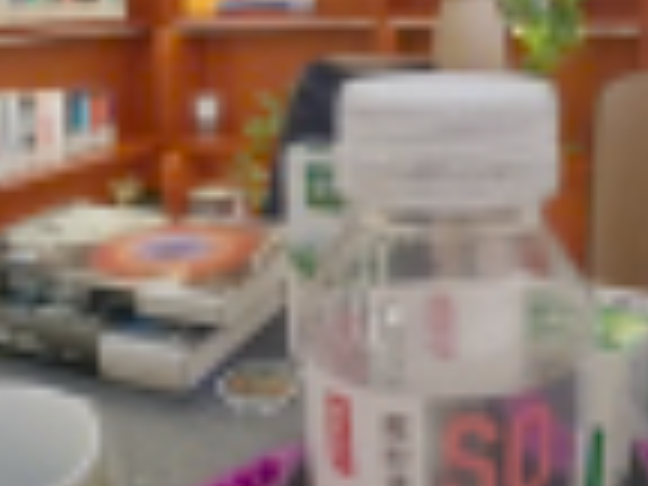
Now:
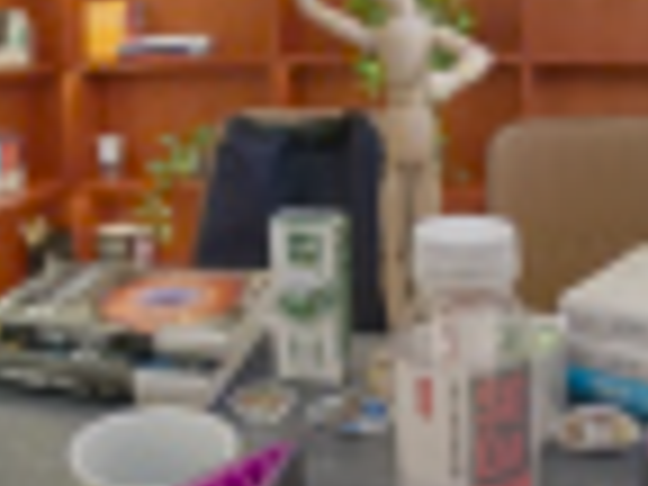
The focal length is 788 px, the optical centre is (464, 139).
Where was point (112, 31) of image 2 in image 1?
out of view
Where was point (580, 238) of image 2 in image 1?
out of view
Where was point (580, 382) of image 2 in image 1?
out of view
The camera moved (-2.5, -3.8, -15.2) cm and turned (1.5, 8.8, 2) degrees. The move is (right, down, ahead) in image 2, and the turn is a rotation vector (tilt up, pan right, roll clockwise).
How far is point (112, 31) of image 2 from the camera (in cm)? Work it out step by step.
In image 1: out of view, so can't triangulate
Depth by eye ≈ 253.9 cm
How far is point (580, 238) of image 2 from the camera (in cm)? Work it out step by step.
In image 1: out of view, so can't triangulate
Depth by eye ≈ 115.3 cm
